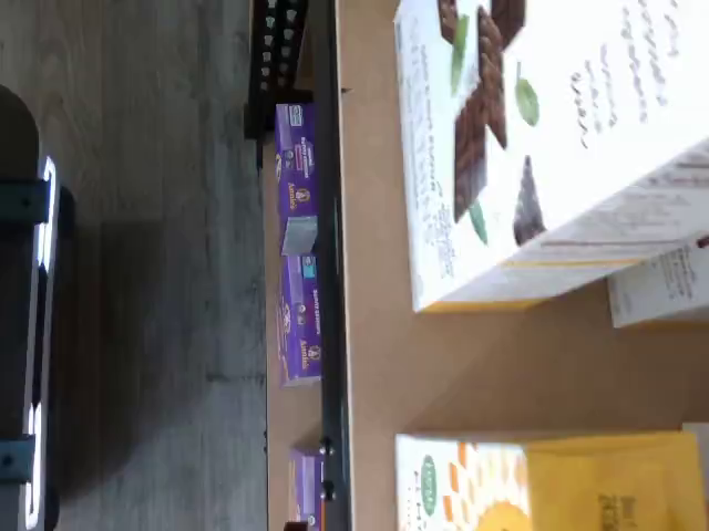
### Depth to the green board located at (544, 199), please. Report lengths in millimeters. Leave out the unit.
not in frame

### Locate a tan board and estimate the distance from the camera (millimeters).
(366, 331), 286 millimetres

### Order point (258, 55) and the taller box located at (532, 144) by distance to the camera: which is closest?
taller box located at (532, 144)

